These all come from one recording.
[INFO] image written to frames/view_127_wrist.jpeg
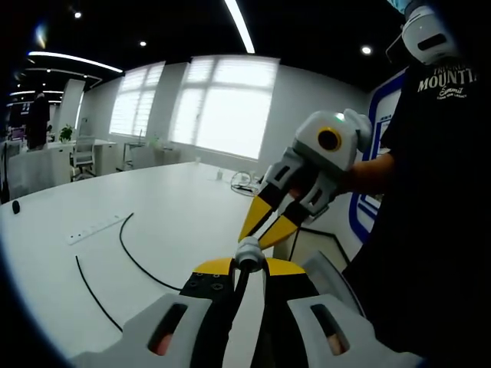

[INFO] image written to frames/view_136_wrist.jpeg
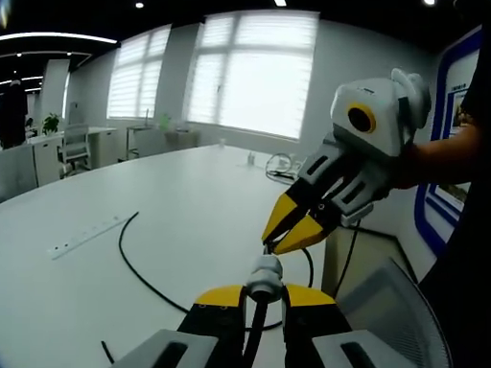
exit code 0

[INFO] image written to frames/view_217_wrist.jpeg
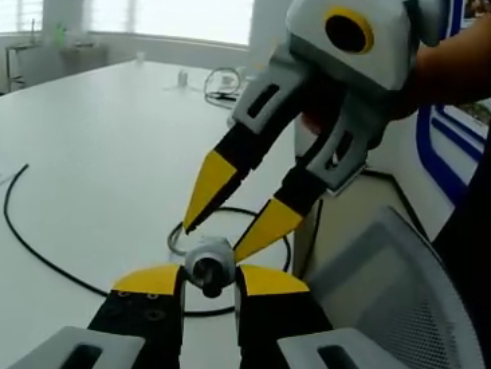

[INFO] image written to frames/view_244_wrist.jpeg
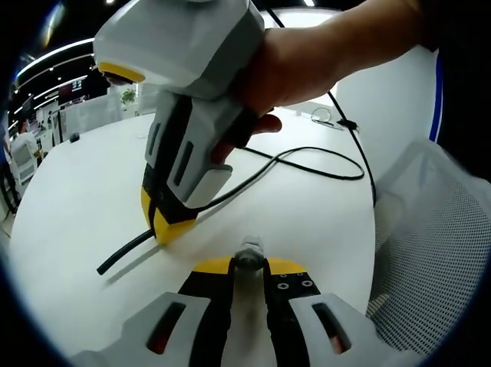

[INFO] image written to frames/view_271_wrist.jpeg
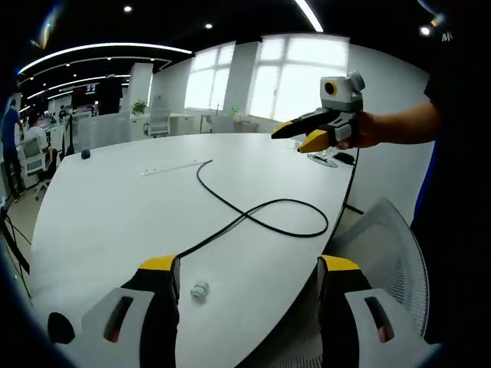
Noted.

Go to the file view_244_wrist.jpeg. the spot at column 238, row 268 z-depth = 0.12 m
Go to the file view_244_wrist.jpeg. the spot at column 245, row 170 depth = 0.28 m
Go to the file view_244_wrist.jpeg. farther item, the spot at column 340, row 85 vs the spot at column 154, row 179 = The spot at column 340, row 85
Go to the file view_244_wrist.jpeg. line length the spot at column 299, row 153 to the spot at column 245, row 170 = 0.18 m
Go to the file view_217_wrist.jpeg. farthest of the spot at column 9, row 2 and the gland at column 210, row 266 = The spot at column 9, row 2
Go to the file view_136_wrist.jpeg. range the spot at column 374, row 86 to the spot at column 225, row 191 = 0.80 m
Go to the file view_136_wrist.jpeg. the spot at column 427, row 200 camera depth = 1.47 m
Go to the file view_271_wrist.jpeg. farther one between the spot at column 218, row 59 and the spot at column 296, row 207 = The spot at column 218, row 59
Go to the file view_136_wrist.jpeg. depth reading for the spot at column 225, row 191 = 0.90 m
